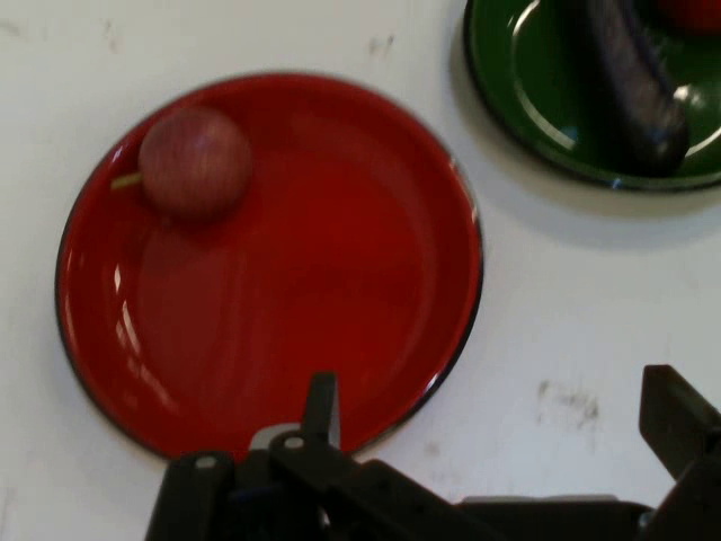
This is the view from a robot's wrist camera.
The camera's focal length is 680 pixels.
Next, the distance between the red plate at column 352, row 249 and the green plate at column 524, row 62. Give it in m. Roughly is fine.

0.18

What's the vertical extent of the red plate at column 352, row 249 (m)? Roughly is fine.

0.03

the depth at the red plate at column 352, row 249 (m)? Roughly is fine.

0.43

